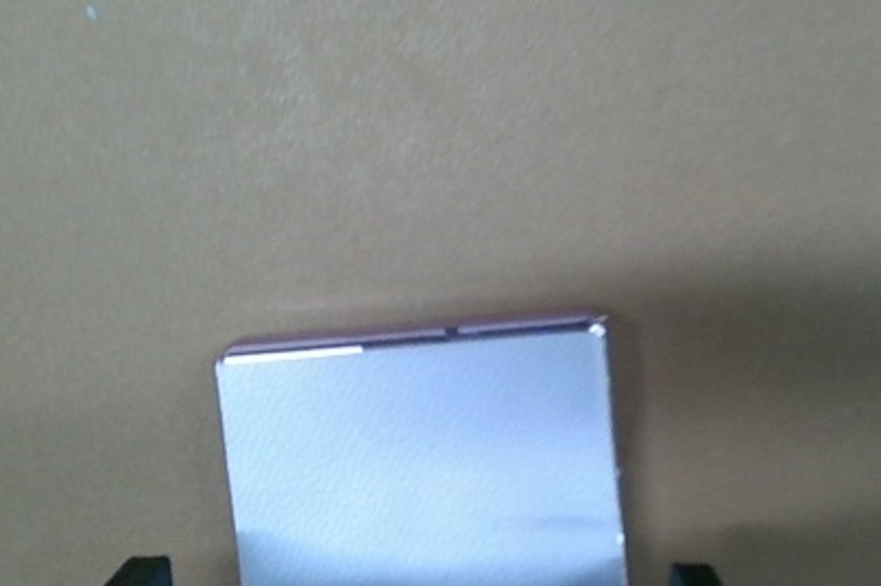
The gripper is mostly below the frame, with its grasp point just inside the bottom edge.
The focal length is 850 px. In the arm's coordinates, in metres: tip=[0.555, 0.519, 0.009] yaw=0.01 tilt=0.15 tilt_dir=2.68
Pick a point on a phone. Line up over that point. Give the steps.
Phone: at (424, 475)
Where the gripper would land: (429, 584)
Gap right in the image ≈ -0.001 m
Gap up in the image ≈ 0.022 m
Image right, in the arm's axes = (cos(yaw), sin(yaw)) = (cos(0.01), sin(0.01)) = (1.000, 0.010)
Image up, in the arm's axes = (-sin(yaw), cos(yaw)) = (-0.010, 1.000)
Move = gap right * image right + gap up * image up = -0.001 * (1.000, 0.010) + 0.022 * (-0.010, 1.000) = (-0.001, 0.022) m
Goal = tip + move = (0.555, 0.519) + (-0.001, 0.022) = (0.554, 0.541) m
Distance to move = sqrt((-0.001)^2 + 0.022^2) = 0.022 m
Lined up before moving (within 0.02 m)? 0.022 >= 0.02, so no
